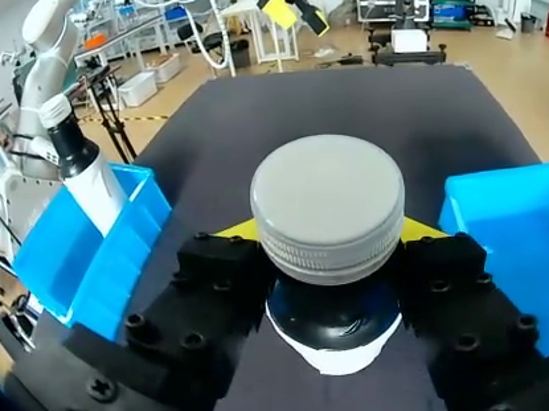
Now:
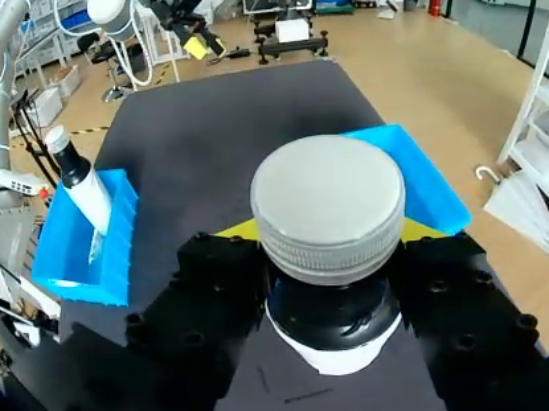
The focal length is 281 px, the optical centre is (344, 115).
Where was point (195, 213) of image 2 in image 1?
hidden
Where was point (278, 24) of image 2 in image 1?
[394, 33]
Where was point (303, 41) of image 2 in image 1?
[420, 53]
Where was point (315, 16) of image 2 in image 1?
[432, 29]
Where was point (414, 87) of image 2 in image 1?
[533, 115]
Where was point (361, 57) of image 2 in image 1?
[480, 76]
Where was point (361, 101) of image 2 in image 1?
[502, 120]
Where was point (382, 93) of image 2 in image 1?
hidden
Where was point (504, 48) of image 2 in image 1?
out of view
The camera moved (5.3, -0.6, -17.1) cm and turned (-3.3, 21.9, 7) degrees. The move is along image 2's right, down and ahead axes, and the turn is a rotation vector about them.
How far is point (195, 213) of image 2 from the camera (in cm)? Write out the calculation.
Same point in image 1: hidden, so can't triangulate
Depth ≈ 39.5 cm
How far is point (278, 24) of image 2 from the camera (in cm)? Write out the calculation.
Same point in image 1: (394, 33)
Lens distortion: too large to triangulate
Depth ≈ 253.2 cm
